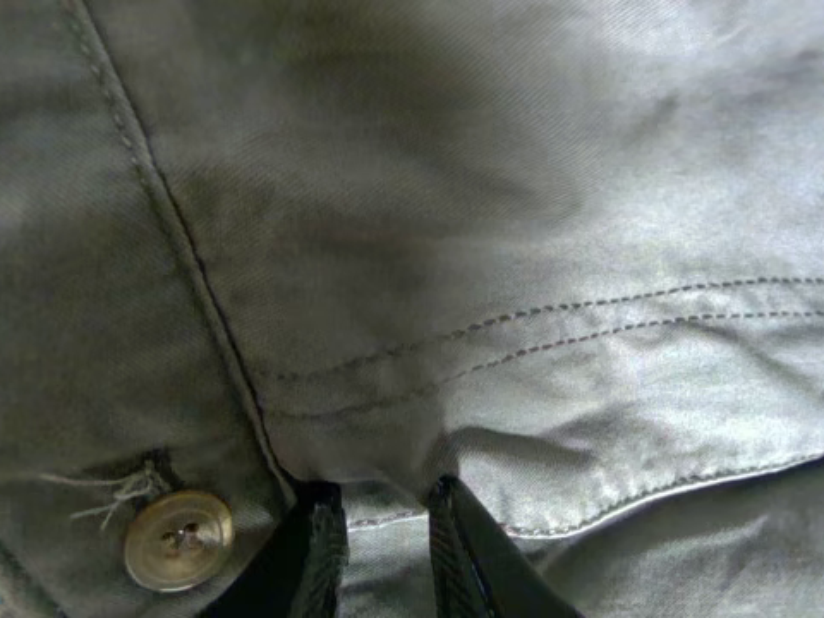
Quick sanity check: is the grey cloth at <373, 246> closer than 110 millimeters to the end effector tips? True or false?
True

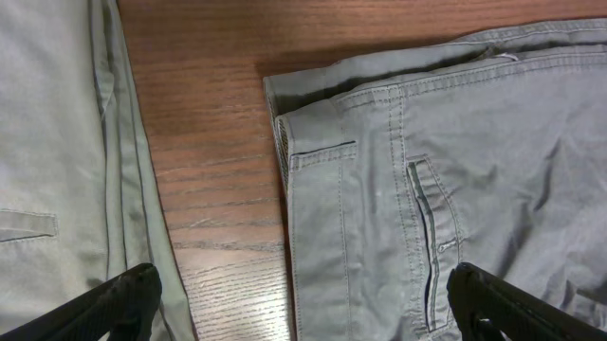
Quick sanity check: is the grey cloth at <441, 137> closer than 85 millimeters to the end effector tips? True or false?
False

